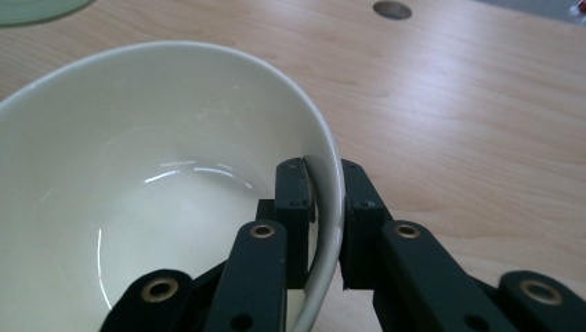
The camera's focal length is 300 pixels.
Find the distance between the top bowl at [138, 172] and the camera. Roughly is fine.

17 cm.

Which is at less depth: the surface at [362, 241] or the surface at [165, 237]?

The surface at [362, 241].

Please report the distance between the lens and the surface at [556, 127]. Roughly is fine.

27 cm.

